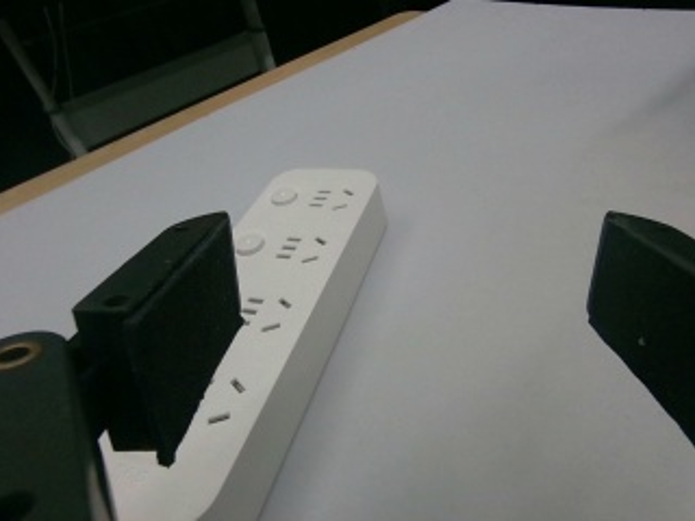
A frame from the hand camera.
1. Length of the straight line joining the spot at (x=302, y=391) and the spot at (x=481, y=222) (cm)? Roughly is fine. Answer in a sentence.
The direct distance between the spot at (x=302, y=391) and the spot at (x=481, y=222) works out to 14 cm.
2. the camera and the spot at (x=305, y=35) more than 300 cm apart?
no
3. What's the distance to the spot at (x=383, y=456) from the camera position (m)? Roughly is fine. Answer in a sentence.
Seen from the camera, the spot at (x=383, y=456) lies at a depth of 0.18 m.
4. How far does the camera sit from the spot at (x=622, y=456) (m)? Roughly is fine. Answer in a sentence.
The depth of the spot at (x=622, y=456) is 0.16 m.
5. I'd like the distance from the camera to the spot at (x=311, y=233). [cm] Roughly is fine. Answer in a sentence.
In camera coordinates, the spot at (x=311, y=233) has a depth of 24 cm.
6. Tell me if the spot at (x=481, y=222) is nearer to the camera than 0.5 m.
yes
